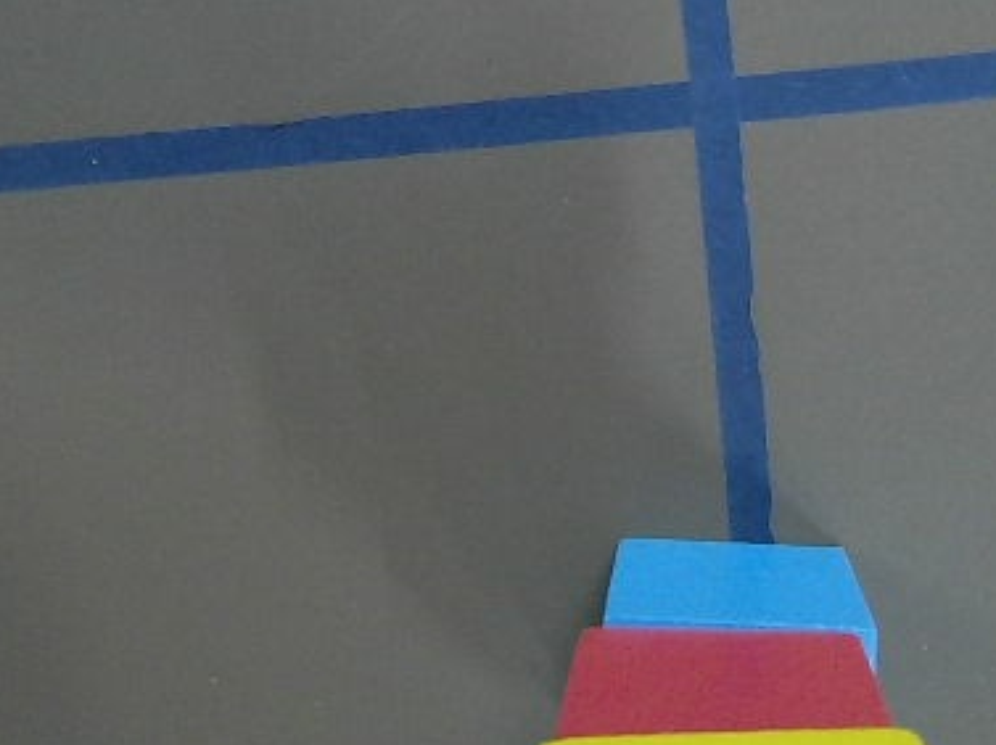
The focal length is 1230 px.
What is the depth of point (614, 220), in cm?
26.9
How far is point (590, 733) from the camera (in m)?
0.179
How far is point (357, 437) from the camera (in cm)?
27.3
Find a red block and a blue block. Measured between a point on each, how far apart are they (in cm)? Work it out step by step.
Red block: at (638, 677), depth ≈ 19.6 cm
Blue block: at (667, 579), depth ≈ 24.6 cm
Difference in the image plane ≈ 0.6 cm
Depth difference = 24.6 − 19.6 = 5.0 cm
Distance = √(difference in the image plane² + depth difference²) = √(0.6² + 5.0²) = 5.0 cm
